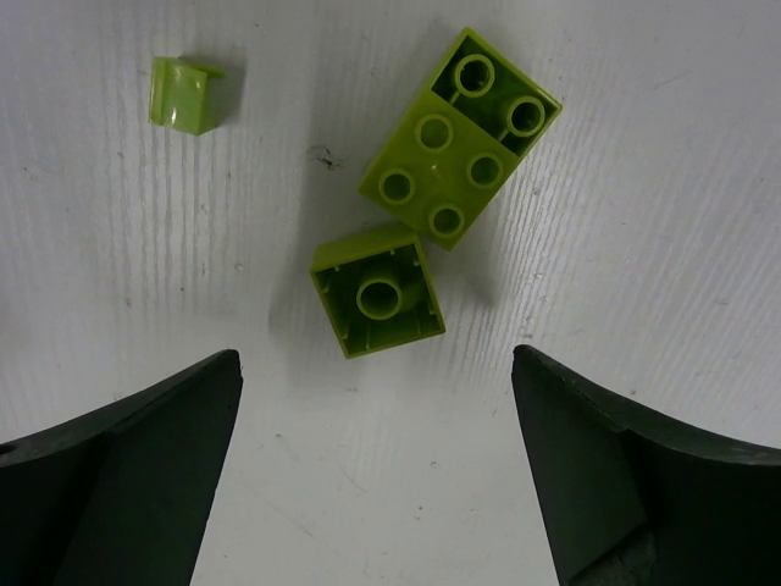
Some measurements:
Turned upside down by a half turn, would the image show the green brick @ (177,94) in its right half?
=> yes
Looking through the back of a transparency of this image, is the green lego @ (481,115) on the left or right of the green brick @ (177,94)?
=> left
